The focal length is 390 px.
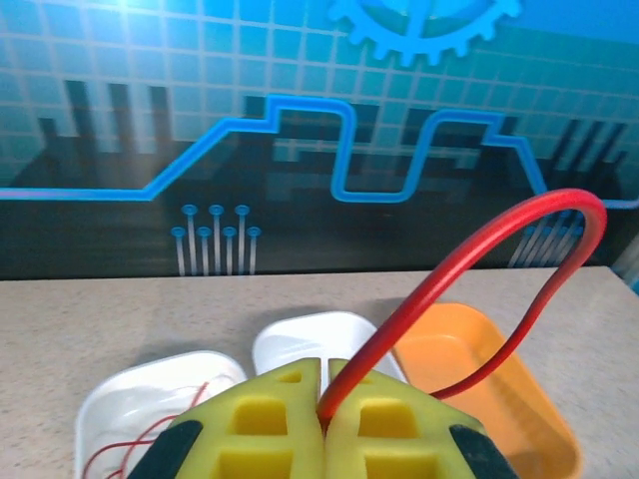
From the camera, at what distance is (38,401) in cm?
43.6

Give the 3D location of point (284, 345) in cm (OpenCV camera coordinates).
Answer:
(-4.6, 14.0, 50.9)

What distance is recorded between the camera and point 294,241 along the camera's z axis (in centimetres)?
62.2

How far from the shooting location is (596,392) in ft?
1.819

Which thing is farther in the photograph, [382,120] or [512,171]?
[512,171]

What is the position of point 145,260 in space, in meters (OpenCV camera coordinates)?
(-0.265, 0.033, 0.589)

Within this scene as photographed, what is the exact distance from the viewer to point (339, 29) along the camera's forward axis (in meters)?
0.441

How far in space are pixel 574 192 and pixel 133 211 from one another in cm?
55.6

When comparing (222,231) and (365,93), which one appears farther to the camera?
(222,231)

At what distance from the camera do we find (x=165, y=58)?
1.397 ft

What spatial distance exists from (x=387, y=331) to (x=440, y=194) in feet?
1.945

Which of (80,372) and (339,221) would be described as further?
(339,221)

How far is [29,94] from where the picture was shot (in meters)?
0.423

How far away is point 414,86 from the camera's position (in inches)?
19.67

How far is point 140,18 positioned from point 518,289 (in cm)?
70.8

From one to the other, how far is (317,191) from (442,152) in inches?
7.63

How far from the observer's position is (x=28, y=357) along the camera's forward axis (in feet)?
1.552

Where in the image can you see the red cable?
(469, 261)
